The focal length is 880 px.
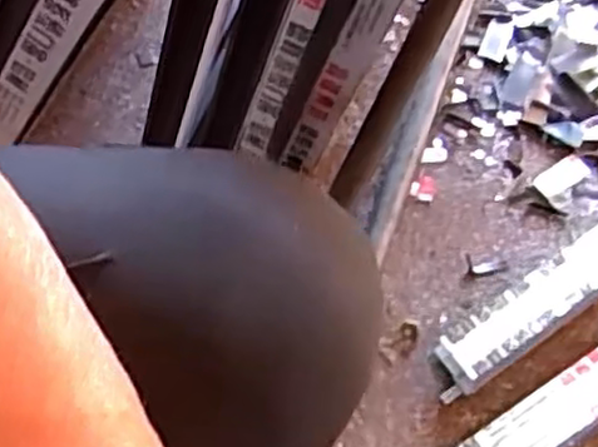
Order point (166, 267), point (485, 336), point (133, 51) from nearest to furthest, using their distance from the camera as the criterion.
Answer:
point (166, 267) < point (485, 336) < point (133, 51)

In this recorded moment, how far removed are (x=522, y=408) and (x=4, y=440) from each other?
553 millimetres

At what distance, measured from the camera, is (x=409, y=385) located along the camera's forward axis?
0.728 metres

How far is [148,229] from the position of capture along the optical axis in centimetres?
28.6

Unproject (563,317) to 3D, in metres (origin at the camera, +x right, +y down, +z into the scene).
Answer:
(0.213, 0.075, 0.728)

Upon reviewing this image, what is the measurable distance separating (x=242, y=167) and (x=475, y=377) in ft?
1.488

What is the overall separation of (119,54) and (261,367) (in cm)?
59.8

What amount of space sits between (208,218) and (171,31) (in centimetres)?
21.8

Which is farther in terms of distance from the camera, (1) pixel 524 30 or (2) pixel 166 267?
(1) pixel 524 30

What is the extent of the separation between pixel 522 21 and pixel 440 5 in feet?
0.984

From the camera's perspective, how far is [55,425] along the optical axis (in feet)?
0.728

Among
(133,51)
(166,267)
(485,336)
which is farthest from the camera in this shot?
(133,51)

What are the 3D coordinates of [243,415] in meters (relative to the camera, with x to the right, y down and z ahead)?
(-0.017, 0.059, 0.277)

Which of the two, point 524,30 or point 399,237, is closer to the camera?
point 399,237

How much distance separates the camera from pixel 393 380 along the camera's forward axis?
729 millimetres

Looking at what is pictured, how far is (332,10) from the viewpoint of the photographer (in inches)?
20.66

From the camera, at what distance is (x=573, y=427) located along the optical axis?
2.278 feet

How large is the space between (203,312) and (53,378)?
6.1 centimetres

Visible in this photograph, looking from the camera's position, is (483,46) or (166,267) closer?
(166,267)

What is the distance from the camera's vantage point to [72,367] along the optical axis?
0.229 meters

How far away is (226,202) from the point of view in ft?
0.975

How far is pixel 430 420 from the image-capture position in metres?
0.719

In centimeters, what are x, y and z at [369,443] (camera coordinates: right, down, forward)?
(5.4, 17.1, 70.6)
